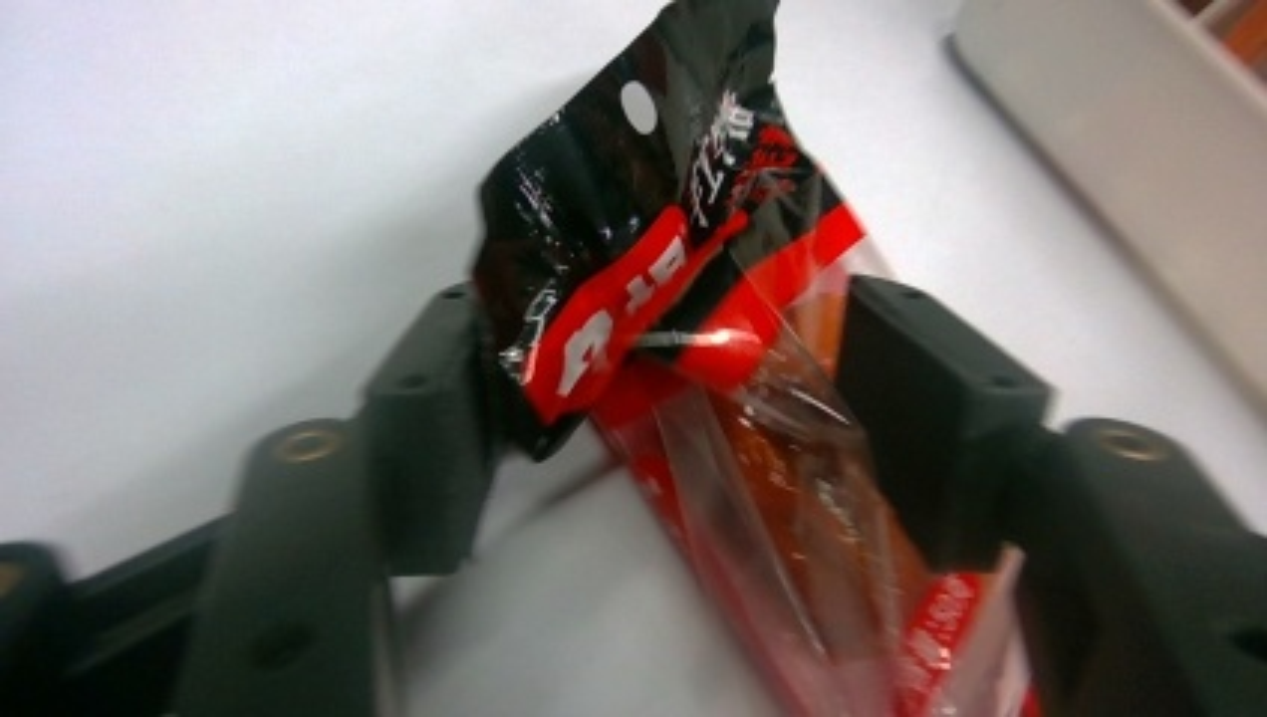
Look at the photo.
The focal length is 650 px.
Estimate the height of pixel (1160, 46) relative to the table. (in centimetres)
4.6 cm
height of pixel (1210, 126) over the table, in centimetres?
4.2 cm
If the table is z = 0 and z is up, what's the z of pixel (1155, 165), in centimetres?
2.7 cm
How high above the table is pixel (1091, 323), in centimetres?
0.0 cm
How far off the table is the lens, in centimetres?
9.9 cm
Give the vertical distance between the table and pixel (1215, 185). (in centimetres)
3.4 cm
